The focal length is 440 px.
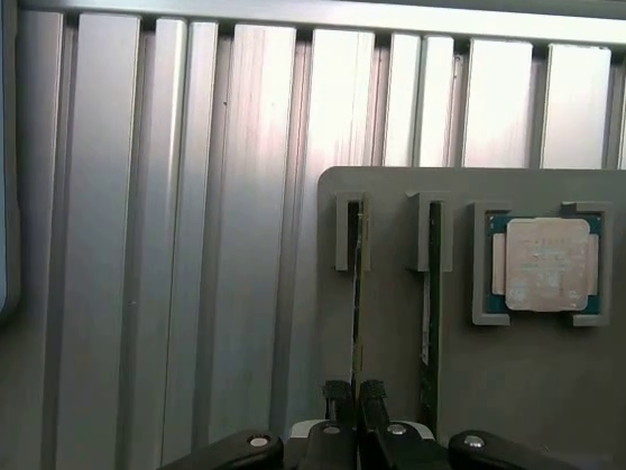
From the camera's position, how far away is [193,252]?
22.7cm

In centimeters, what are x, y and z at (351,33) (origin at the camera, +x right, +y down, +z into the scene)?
(2.0, -10.2, 22.6)

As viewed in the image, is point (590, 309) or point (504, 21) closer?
point (590, 309)

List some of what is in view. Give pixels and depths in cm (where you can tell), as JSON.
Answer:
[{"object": "grey holder", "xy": [526, 368], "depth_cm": 21.1}, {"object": "ram", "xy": [356, 302]}, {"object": "square silver CPU", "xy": [548, 264], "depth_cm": 20.0}]

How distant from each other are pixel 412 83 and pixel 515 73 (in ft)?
0.17

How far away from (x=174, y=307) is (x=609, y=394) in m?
0.22

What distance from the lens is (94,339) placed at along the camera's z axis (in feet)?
0.75

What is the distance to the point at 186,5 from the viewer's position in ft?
0.75

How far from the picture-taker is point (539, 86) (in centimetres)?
22.4

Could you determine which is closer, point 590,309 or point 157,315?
point 590,309

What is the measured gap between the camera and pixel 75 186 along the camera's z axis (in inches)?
9.04

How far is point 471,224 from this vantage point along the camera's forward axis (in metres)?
0.21

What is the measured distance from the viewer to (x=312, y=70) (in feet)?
0.74

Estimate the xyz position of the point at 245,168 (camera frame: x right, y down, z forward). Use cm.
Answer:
(-3.4, -3.3, 22.7)

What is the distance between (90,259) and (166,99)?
91 mm

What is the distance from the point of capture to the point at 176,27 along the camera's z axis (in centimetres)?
22.9

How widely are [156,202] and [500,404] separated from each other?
0.658 ft
